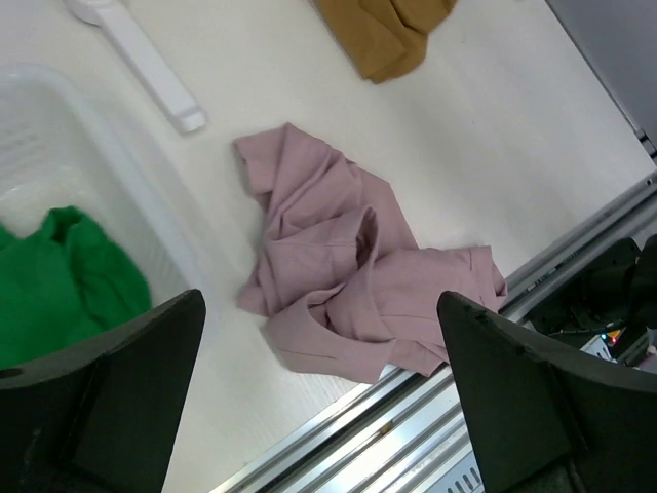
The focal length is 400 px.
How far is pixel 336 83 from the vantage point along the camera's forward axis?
0.487m

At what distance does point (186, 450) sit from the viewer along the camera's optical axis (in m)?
0.366

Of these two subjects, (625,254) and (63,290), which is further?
(625,254)

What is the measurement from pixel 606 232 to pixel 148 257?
1.864 feet

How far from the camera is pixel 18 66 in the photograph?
11.94 inches

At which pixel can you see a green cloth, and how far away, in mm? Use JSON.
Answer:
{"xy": [62, 277], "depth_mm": 328}

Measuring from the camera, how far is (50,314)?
0.314 m

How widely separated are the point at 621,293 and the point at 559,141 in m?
0.231

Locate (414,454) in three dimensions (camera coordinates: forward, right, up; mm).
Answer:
(415, 88, -213)

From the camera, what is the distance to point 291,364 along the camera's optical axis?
394mm

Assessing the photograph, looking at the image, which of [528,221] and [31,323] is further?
[528,221]

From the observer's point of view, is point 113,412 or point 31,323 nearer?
point 113,412

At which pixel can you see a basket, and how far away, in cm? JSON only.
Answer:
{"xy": [123, 175], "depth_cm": 30.6}

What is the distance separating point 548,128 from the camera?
0.551 metres

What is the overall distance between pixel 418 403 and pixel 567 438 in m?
0.380

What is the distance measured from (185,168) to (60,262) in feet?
0.493

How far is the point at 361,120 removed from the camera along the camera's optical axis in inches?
19.04

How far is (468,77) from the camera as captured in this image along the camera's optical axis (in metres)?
0.538

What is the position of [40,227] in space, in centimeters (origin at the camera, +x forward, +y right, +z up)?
(35.5, -26.0, 2.0)
